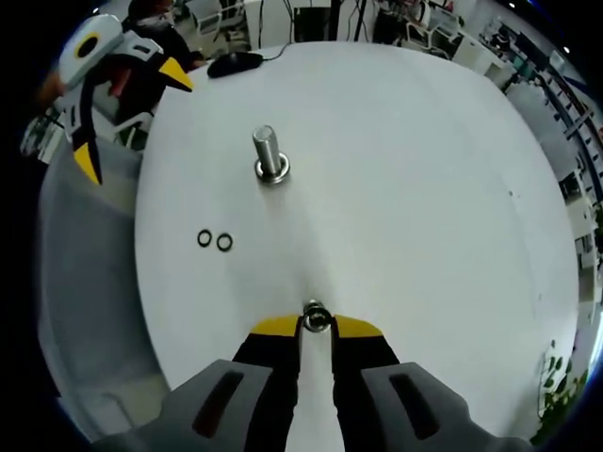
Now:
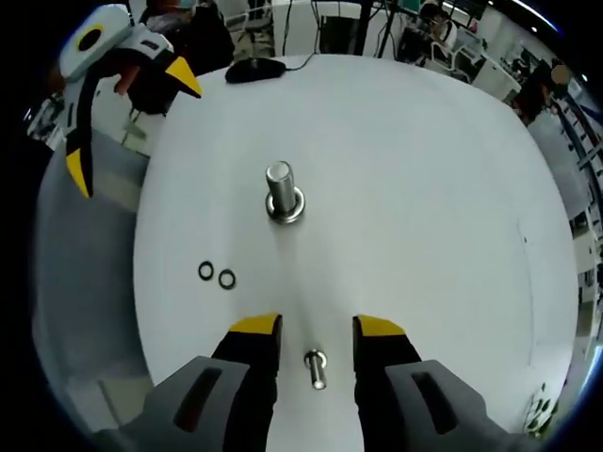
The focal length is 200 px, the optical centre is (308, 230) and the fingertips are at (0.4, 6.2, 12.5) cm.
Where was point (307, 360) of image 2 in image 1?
[307, 318]
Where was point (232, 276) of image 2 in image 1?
[229, 238]
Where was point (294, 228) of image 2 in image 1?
[282, 188]
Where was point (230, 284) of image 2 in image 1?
[228, 247]
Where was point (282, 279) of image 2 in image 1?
[274, 237]
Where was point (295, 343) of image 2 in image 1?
[293, 297]
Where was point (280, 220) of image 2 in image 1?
[268, 182]
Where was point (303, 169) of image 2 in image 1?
[287, 139]
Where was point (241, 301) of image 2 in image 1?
[239, 264]
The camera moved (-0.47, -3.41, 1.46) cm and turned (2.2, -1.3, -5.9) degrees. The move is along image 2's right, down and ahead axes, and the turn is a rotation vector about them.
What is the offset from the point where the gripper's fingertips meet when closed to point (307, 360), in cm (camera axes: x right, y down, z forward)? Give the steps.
In image 1: (307, 318)
Lens distortion: too large to triangulate
Depth ≈ 14.9 cm
Right of the camera ≈ -0.1 cm
Down from the camera ≈ 11.4 cm
From the fingertips = (right, down, depth) - fingertips = (-0.1, 11.4, 14.9) - (0.4, 6.2, 12.5) = (-0.5, 5.2, 2.4) cm
Between the fingers? no
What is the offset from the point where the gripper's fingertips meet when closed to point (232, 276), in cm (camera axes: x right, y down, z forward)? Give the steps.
In image 1: (229, 238)
Lens distortion: too large to triangulate
Depth ≈ 17.3 cm
Right of the camera ≈ -7.1 cm
Down from the camera ≈ 4.2 cm
From the fingertips = (right, down, depth) - fingertips = (-7.1, 4.2, 17.3) - (0.4, 6.2, 12.5) = (-7.5, -2.0, 4.8) cm
Between the fingers? no
